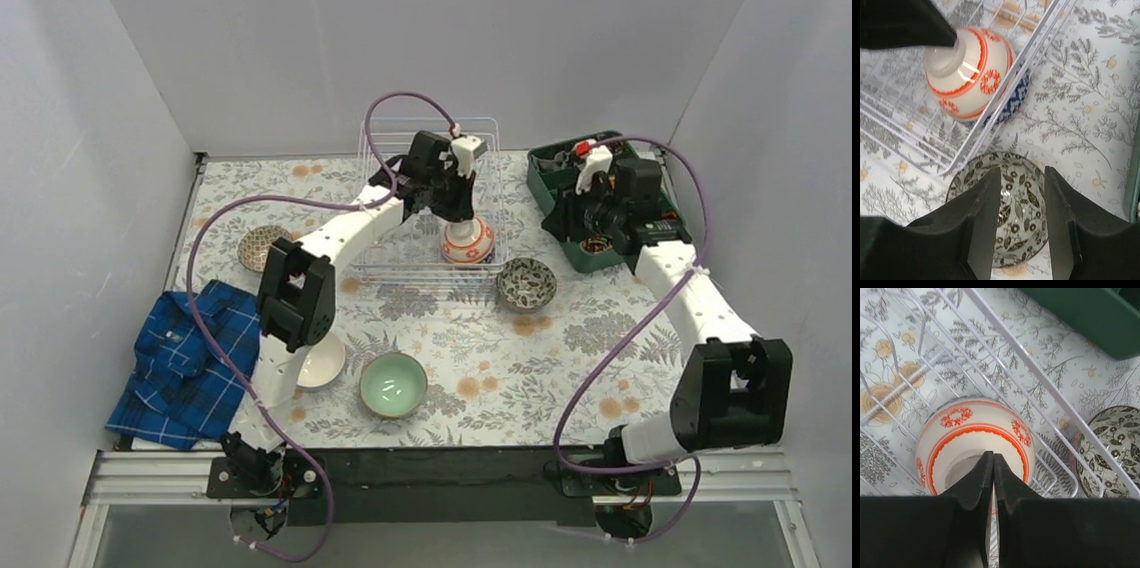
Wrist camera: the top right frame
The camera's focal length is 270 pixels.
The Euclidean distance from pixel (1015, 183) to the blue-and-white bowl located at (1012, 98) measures 10.1 cm.
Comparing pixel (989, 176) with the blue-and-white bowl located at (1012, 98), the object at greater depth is the blue-and-white bowl located at (1012, 98).
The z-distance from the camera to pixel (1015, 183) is 32.0 cm.
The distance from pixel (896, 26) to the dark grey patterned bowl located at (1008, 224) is 23.3 cm.
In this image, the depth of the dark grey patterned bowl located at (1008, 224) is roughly 31.5 cm.
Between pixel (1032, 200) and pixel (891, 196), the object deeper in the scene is pixel (891, 196).
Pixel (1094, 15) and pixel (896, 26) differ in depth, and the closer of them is pixel (896, 26).
